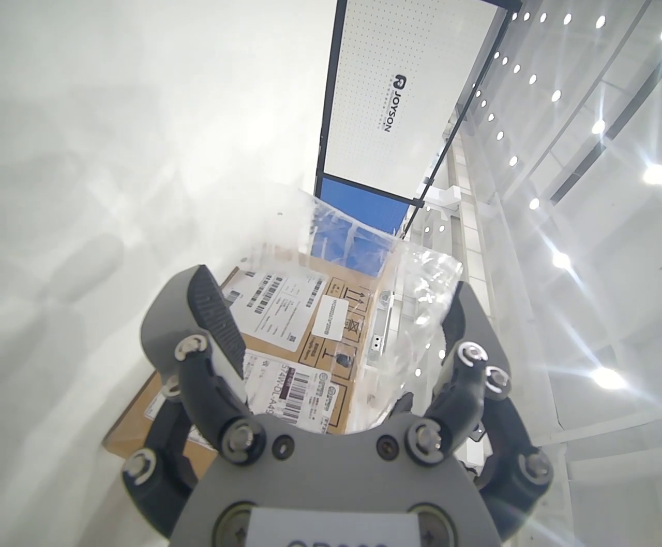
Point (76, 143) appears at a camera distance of 3.7 in.
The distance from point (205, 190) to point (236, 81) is 3.3 in.
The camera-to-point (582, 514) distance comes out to 132.1 in.
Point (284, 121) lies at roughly 10.8 in from the camera.
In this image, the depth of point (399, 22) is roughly 59.8 in.
